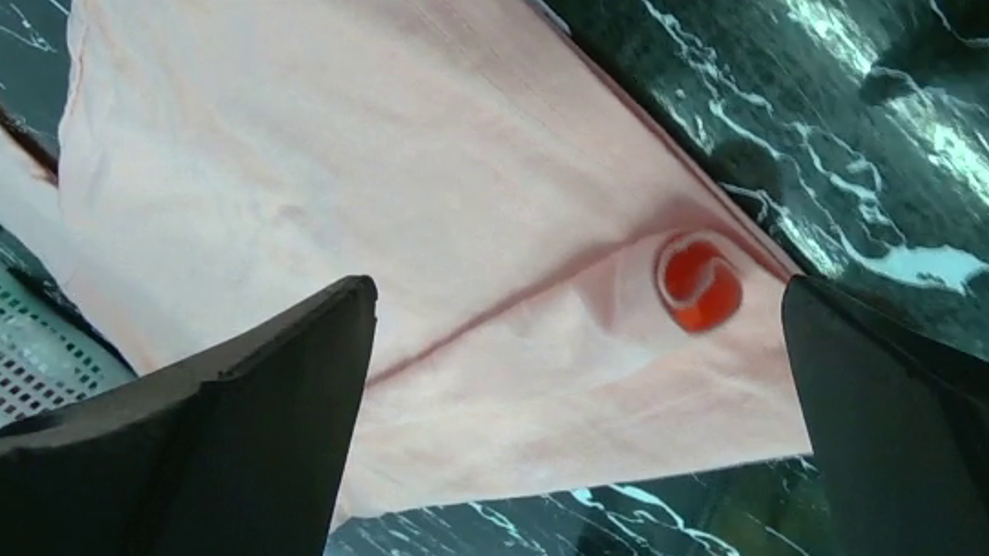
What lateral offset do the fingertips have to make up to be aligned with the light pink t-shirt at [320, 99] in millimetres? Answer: Left 93 mm.
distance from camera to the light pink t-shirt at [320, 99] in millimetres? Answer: About 255 mm.
